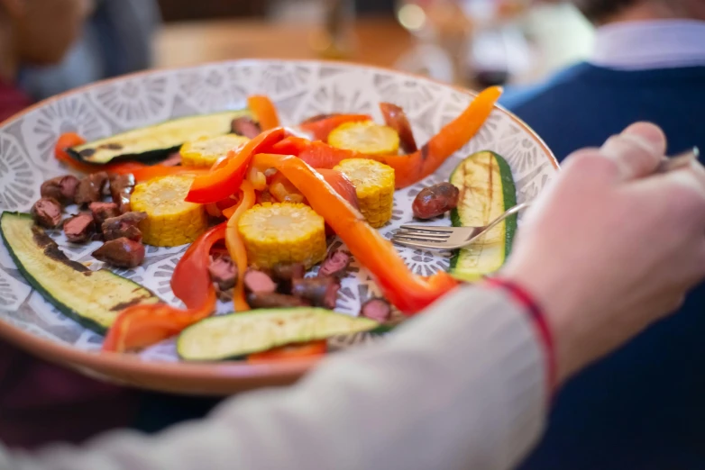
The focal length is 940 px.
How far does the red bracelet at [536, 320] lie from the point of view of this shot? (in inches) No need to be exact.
Maybe 15 inches.
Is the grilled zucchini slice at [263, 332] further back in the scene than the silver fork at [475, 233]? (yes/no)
No.
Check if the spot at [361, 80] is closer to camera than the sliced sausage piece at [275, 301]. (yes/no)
No.
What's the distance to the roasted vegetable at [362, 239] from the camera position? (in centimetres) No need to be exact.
It's about 52 centimetres away.
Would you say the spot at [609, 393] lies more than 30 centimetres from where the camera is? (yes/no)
Yes.
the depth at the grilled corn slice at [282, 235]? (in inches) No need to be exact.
Looks like 21 inches.
